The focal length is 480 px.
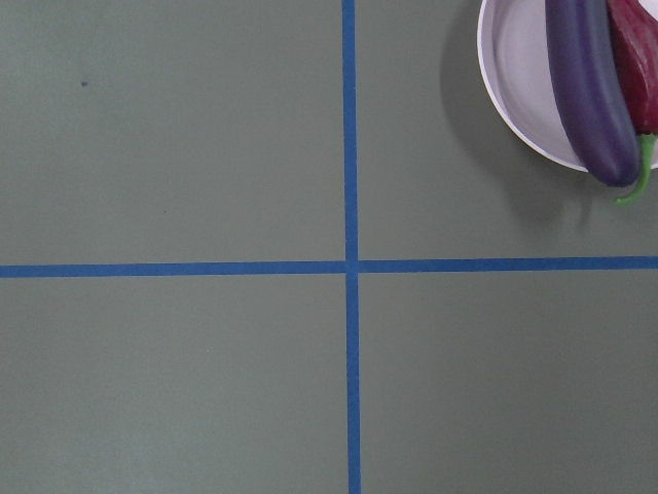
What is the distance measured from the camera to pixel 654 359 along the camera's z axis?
37.8cm

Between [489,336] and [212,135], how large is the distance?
0.902ft

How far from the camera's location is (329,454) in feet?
1.278

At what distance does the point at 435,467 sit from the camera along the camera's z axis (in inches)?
15.23

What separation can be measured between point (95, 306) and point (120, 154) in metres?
0.126

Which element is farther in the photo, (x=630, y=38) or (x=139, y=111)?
(x=139, y=111)

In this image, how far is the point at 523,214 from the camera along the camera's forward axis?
1.239 feet

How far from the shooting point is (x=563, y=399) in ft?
1.251

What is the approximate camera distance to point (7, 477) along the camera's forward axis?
401 millimetres

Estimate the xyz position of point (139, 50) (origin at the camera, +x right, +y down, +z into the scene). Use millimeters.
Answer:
(-154, -160, 386)

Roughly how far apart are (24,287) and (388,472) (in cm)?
33.7

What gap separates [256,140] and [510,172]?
203 mm

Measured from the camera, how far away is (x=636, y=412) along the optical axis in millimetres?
379

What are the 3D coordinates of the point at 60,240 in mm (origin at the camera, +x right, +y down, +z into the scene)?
(-222, -7, 393)

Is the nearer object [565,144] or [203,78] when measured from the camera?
[565,144]

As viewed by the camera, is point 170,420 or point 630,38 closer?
point 630,38

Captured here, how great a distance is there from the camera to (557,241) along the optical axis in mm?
377

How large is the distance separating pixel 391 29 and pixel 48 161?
29.8 centimetres

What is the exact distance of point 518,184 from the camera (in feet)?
1.237

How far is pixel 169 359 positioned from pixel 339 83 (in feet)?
0.863

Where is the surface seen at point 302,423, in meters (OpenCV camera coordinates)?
(-0.021, 0.142, 0.390)
